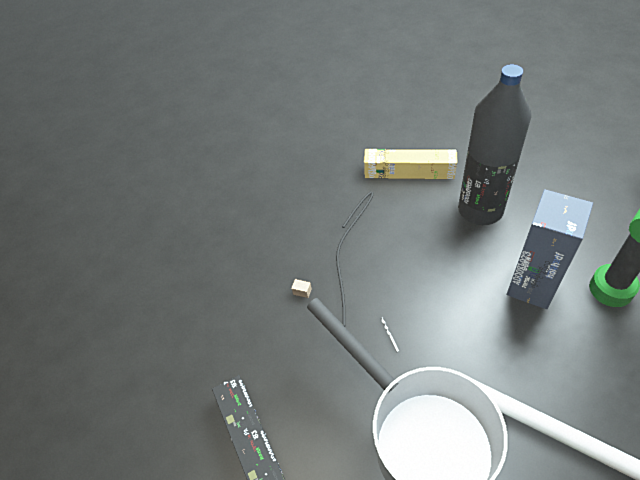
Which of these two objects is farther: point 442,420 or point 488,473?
point 442,420

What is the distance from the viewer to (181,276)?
0.975 meters

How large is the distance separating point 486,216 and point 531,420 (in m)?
0.379

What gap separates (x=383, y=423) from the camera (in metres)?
0.765

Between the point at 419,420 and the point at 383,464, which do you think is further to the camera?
the point at 419,420

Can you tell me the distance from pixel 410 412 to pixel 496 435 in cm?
13.0

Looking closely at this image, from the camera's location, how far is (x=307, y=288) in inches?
35.60

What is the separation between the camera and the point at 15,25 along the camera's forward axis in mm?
1659

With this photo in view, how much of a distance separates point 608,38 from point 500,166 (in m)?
0.735

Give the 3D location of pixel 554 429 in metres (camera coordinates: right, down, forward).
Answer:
(0.330, 0.267, 0.717)

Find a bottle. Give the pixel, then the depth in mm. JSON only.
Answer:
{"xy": [494, 149], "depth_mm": 829}

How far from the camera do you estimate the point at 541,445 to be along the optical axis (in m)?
0.729

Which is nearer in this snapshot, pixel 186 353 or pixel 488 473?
pixel 488 473

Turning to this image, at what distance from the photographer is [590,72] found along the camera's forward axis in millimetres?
1226

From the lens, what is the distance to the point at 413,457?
732mm

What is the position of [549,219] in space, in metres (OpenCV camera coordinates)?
(0.328, -0.029, 0.729)

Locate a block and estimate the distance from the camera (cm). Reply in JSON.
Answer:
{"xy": [301, 288], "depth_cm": 90.5}

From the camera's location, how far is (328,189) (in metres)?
1.076

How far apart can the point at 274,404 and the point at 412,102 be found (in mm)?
780
